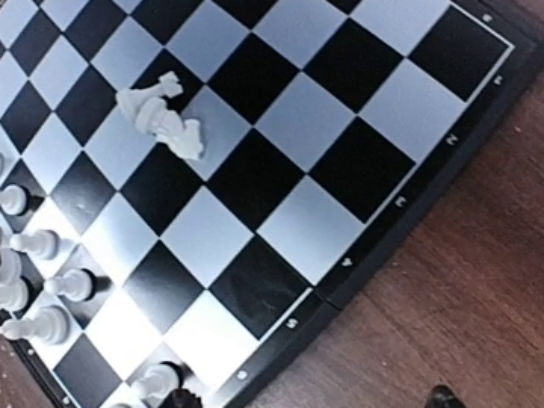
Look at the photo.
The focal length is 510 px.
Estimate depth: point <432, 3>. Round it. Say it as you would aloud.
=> twenty centimetres
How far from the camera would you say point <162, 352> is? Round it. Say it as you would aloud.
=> twenty-two centimetres
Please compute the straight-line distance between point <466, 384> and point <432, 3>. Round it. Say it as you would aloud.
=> sixteen centimetres
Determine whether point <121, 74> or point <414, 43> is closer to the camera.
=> point <414, 43>
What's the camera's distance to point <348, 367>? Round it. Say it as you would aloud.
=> twenty-one centimetres
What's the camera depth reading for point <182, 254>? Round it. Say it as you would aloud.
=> twenty-two centimetres
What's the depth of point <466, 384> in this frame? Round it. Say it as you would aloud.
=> twenty centimetres
